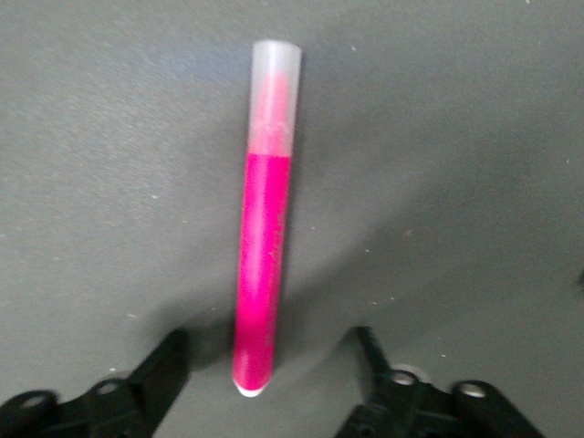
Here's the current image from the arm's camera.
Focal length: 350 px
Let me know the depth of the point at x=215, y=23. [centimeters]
In this image, the depth of the point at x=215, y=23 is roughly 11.9 centimeters.
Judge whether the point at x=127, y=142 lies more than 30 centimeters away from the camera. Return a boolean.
false
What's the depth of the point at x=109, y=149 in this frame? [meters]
From where the picture was taken, the point at x=109, y=149 is about 0.128 meters away.
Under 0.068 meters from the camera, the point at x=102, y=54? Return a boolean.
false
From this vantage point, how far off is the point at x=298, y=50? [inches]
The point at x=298, y=50 is at a depth of 4.7 inches.
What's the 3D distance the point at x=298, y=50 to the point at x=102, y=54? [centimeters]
The straight-line distance between the point at x=298, y=50 and the point at x=102, y=54 is 6.7 centimeters.
